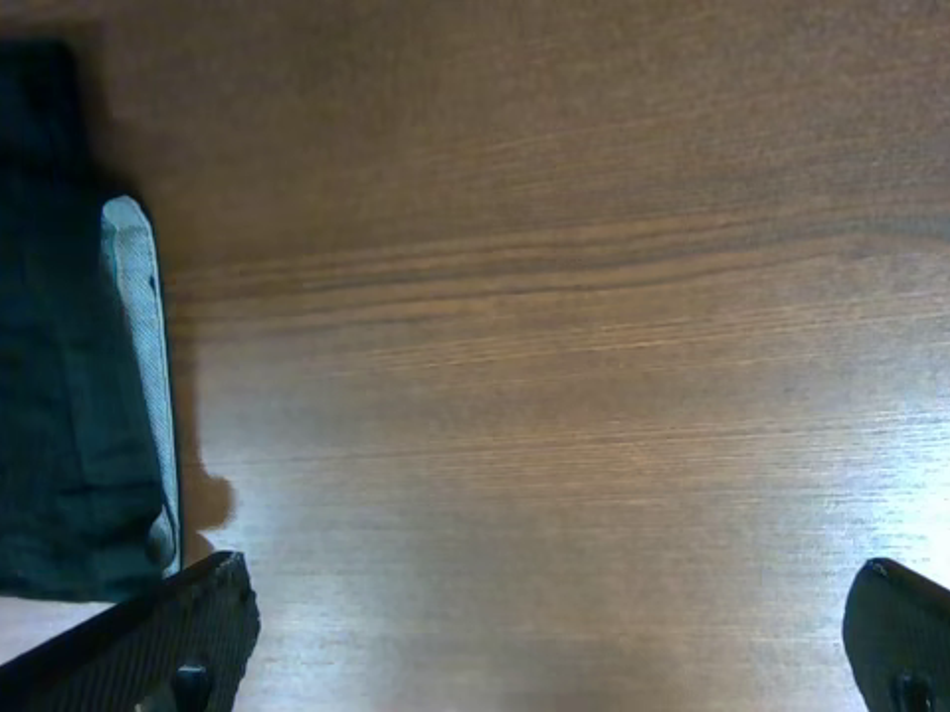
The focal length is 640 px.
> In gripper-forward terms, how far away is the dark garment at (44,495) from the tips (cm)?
21.3 cm.
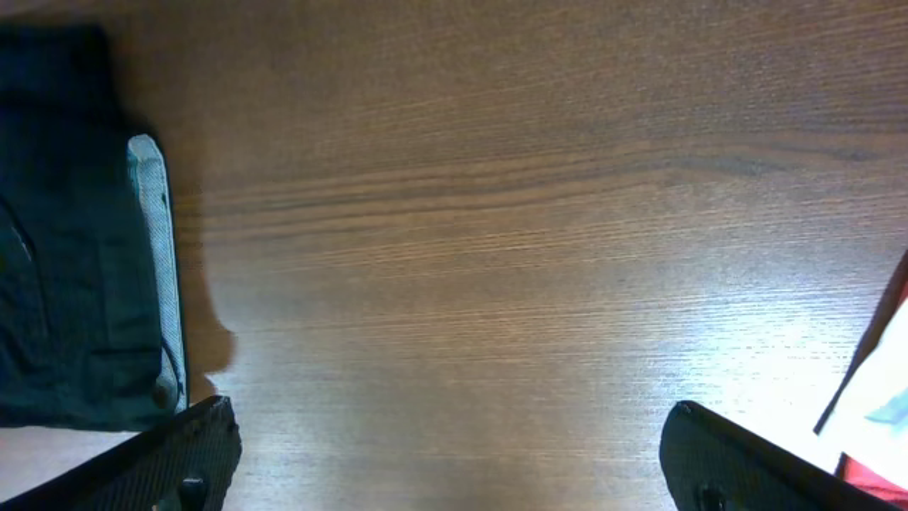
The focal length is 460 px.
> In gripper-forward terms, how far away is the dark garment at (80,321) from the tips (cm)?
21.9 cm.
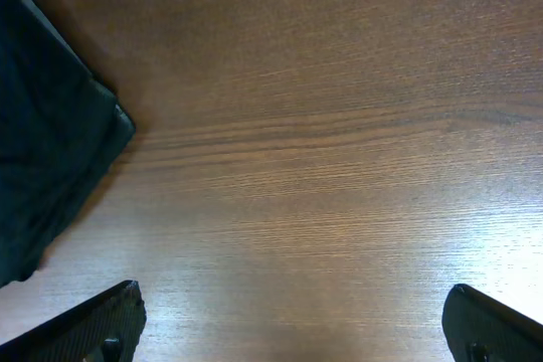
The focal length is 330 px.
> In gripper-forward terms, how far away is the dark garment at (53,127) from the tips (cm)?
24.9 cm.
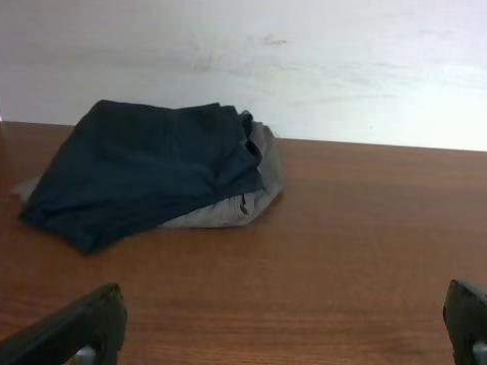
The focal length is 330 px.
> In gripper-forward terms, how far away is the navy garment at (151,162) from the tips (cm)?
29.8 cm.
